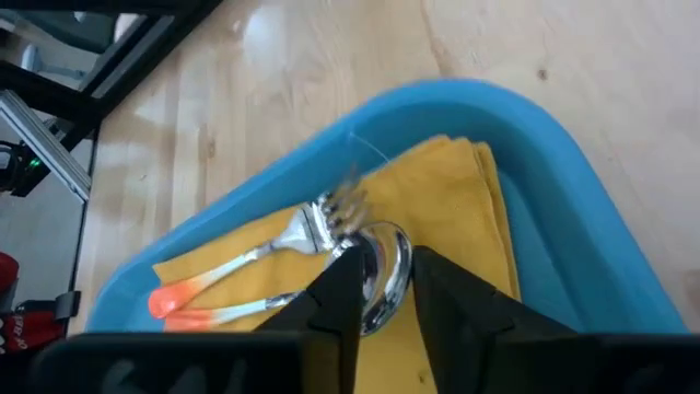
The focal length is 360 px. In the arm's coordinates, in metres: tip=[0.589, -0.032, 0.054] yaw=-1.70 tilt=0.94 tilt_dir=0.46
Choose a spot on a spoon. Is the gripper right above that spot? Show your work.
Spoon: at (385, 273)
Going straight down, the gripper lands at: (397, 263)
Gap right in the image ≈ -0.004 m
Gap up in the image ≈ -0.002 m
Image right, in the arm's axes = (cos(yaw), sin(yaw)) = (cos(-1.70), sin(-1.70)) = (-0.129, -0.992)
Image up, in the arm's axes = (-sin(yaw), cos(yaw)) = (0.992, -0.129)
Move = gap right * image right + gap up * image up = -0.004 * (-0.129, -0.992) + (-0.002) * (0.992, -0.129) = (-0.001, 0.004) m
New position = tip + move = (0.589, -0.032) + (-0.001, 0.004) = (0.588, -0.028) m
Length of the move = sqrt((-0.001)^2 + 0.004^2) = 0.004 m
Lined up (within 0.02 m)? 0.004 < 0.02, so yes
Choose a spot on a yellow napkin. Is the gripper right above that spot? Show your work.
Yellow napkin: at (459, 208)
Going straight down, the gripper lands at: (397, 263)
Gap right in the image ≈ 0.019 m
Gap up in the image ≈ 0.019 m
Image right, in the arm's axes = (cos(yaw), sin(yaw)) = (cos(-1.70), sin(-1.70)) = (-0.129, -0.992)
Image up, in the arm's axes = (-sin(yaw), cos(yaw)) = (0.992, -0.129)
Move = gap right * image right + gap up * image up = 0.019 * (-0.129, -0.992) + 0.019 * (0.992, -0.129) = (0.016, -0.021) m
New position = tip + move = (0.589, -0.032) + (0.016, -0.021) = (0.605, -0.053) m
Length of the move = sqrt(0.016^2 + (-0.021)^2) = 0.026 m
Lined up (within 0.02 m)? 0.026 >= 0.02, so no
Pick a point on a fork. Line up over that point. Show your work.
Fork: at (273, 246)
Going straight down, the gripper lands at: (397, 263)
Gap right in the image ≈ -0.081 m
Gap up in the image ≈ 0.021 m
Image right, in the arm's axes = (cos(yaw), sin(yaw)) = (cos(-1.70), sin(-1.70)) = (-0.129, -0.992)
Image up, in the arm's axes = (-sin(yaw), cos(yaw)) = (0.992, -0.129)
Move = gap right * image right + gap up * image up = -0.081 * (-0.129, -0.992) + 0.021 * (0.992, -0.129) = (0.031, 0.078) m
New position = tip + move = (0.589, -0.032) + (0.031, 0.078) = (0.620, 0.046) m
Length of the move = sqrt(0.031^2 + 0.078^2) = 0.084 m
Lined up to begin with (within 0.02 m)? 0.084 >= 0.02, so no
